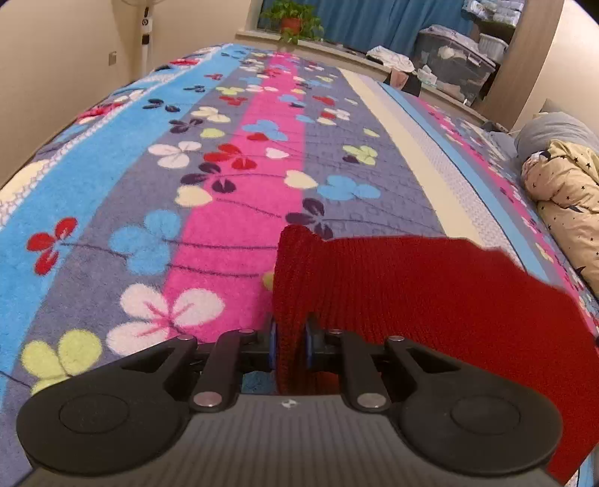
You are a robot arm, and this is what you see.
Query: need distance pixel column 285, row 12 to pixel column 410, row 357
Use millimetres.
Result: 2077 millimetres
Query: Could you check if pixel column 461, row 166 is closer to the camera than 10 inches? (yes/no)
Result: No
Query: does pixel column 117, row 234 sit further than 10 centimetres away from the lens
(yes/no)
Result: Yes
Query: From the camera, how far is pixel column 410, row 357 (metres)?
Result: 0.078 metres
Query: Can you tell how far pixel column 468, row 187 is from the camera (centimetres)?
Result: 52.4 centimetres
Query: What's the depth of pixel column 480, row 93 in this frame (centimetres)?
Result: 162.8 centimetres
